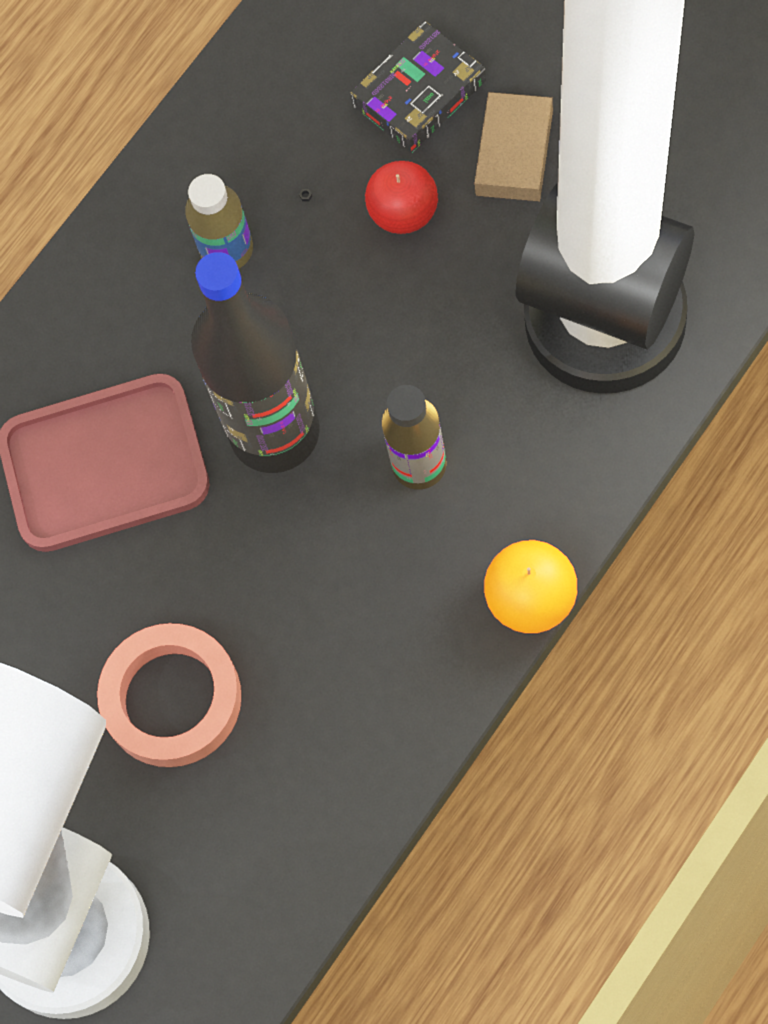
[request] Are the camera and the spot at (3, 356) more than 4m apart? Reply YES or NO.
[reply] NO
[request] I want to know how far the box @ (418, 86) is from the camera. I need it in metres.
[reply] 2.01m
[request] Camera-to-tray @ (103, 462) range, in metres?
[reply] 1.94m
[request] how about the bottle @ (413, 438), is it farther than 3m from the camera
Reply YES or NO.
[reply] NO
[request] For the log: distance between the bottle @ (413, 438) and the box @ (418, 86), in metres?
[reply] 0.37m
